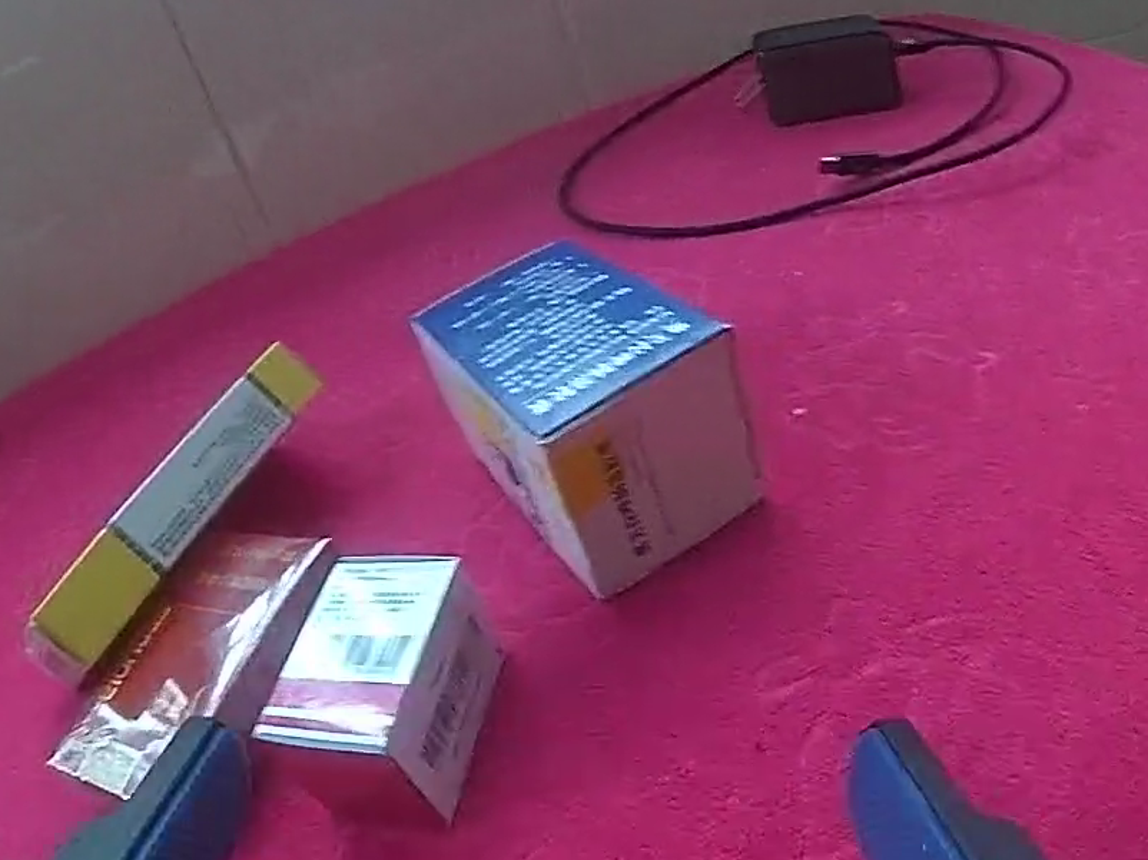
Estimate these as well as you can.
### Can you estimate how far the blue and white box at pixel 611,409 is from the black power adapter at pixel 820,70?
approx. 28.5 cm

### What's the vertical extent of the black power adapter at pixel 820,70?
approx. 4.1 cm

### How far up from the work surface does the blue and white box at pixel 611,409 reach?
approx. 5.1 cm

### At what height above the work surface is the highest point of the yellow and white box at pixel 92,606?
approx. 4.4 cm

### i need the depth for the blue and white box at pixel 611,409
approx. 18.6 cm

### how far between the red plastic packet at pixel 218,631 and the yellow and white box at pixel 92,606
approx. 3.6 cm

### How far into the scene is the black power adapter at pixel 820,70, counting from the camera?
approx. 37.1 cm

